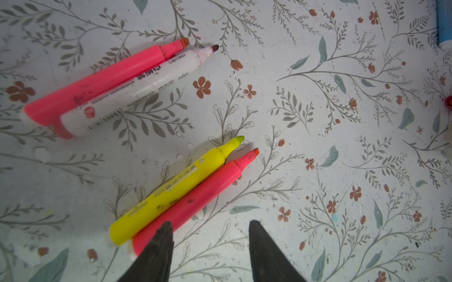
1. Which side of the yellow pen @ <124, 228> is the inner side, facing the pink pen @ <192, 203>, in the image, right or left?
right
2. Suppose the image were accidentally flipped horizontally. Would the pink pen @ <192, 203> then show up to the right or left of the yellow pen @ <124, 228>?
left
